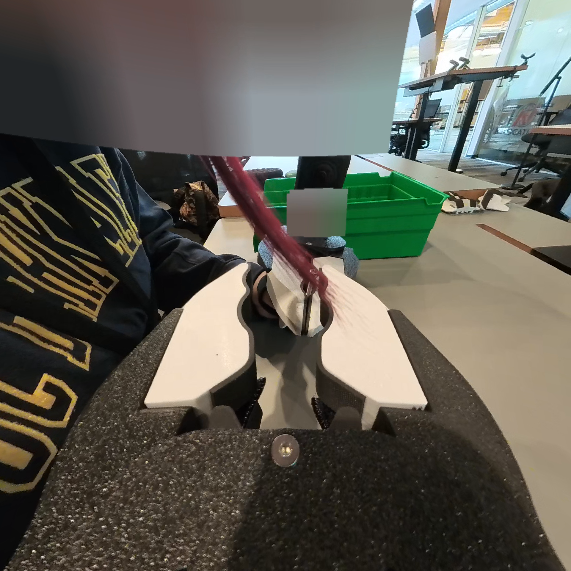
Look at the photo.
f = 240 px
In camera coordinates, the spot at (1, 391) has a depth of 10.2 cm.
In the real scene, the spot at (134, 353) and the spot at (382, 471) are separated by 7.3 cm, point to point.
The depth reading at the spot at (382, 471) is 4.5 cm.
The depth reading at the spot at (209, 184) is 135.7 cm.
